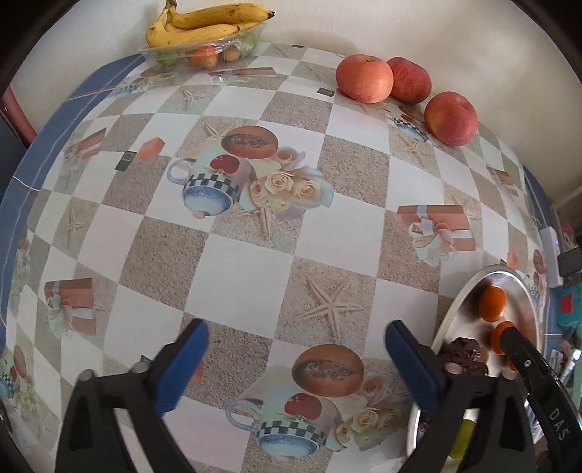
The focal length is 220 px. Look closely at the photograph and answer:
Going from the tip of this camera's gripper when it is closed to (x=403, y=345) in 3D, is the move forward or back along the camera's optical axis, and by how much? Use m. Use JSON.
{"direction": "back", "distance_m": 0.056}

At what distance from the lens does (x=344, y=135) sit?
18.5 centimetres

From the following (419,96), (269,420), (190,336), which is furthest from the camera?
(419,96)

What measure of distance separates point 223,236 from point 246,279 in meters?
0.04

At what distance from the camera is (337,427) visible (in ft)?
0.40

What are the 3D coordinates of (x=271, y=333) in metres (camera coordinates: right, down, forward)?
(-0.015, 0.050, 0.139)

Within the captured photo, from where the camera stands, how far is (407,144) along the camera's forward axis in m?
0.19

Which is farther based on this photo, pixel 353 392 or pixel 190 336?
pixel 353 392

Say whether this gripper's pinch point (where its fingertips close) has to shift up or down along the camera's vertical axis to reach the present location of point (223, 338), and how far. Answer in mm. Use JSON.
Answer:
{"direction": "down", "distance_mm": 20}

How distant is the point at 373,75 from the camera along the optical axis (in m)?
0.17

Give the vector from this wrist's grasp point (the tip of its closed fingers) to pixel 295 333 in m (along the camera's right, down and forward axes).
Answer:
(0.001, 0.016, 0.010)

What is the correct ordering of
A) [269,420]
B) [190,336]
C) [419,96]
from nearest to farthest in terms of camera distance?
[190,336]
[269,420]
[419,96]

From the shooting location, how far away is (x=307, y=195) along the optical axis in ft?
0.55

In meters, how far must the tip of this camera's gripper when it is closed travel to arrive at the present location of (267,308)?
0.02

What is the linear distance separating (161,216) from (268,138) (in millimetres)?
113

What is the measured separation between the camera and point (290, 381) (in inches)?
5.16

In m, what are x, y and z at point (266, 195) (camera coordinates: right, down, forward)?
(-0.021, -0.046, 0.164)

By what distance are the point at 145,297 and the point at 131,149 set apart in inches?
6.03

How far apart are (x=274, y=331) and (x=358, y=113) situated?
0.23 metres

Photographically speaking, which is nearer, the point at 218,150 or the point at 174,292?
the point at 174,292

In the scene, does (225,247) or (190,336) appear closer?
(190,336)

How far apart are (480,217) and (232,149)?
0.26 metres

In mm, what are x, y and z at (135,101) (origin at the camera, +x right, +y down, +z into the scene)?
(-210, -204, 184)

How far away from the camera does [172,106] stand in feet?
0.59

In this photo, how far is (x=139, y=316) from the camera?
12.9cm

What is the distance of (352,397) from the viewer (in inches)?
5.17
